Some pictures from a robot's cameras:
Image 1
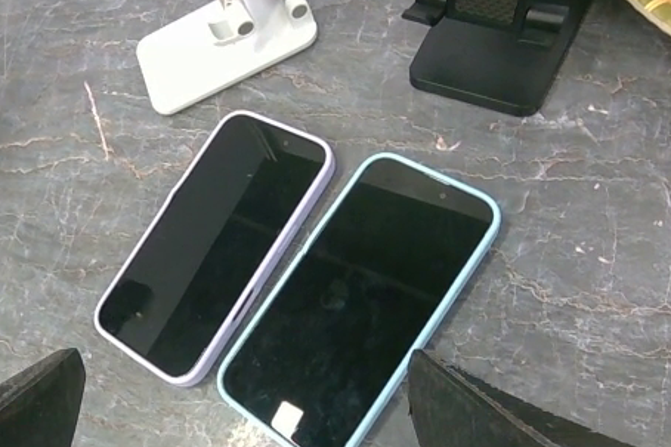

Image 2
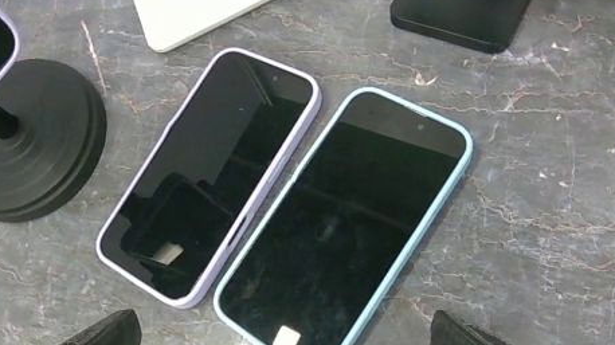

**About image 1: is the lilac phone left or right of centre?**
Left.

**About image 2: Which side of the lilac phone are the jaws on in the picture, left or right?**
Right.

